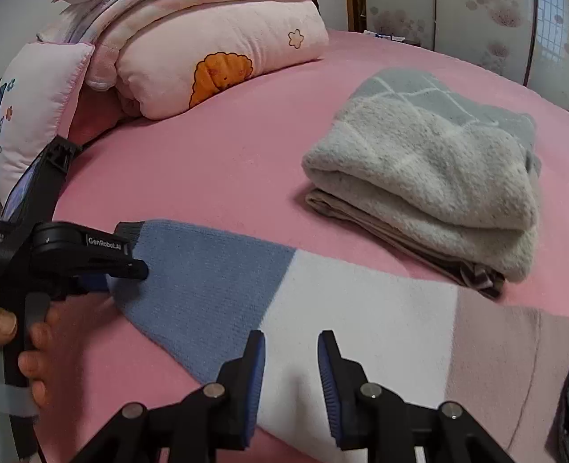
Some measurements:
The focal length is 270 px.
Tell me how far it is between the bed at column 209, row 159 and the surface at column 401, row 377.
Around 34.8 centimeters.
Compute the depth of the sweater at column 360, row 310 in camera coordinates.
Around 18.5 centimeters.
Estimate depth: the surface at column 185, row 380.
Around 16.6 centimeters.
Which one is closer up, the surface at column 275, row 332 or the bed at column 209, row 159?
The surface at column 275, row 332.
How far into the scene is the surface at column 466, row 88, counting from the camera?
Around 59.5 centimeters.
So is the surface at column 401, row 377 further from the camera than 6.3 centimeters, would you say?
Yes.
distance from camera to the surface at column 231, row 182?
Around 32.4 centimeters.
